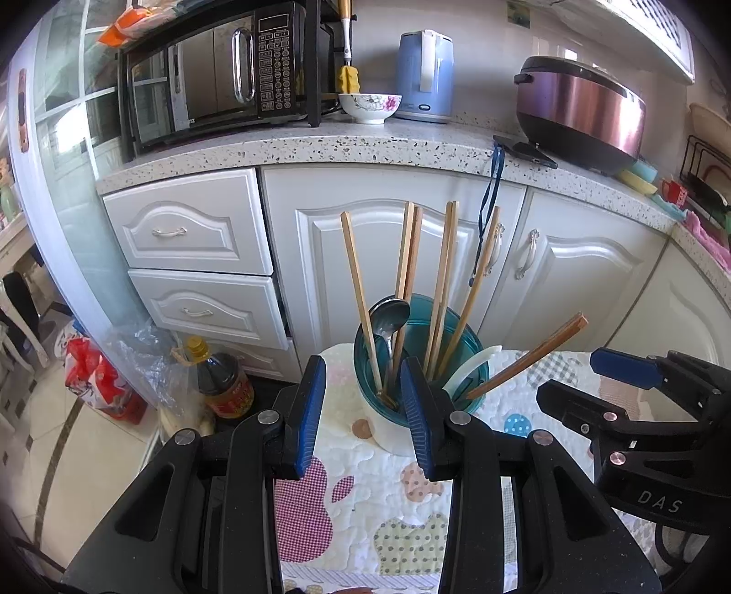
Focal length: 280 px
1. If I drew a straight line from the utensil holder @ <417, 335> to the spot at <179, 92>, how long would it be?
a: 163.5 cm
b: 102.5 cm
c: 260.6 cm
b
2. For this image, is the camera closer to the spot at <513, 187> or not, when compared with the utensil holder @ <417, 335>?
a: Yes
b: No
b
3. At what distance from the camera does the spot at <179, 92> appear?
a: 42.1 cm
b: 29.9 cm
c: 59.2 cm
c
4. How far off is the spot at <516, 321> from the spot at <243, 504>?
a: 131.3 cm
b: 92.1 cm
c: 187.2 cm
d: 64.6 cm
d
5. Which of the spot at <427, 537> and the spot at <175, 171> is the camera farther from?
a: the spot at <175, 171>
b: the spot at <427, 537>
a
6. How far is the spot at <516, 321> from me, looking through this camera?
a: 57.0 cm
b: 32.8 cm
a
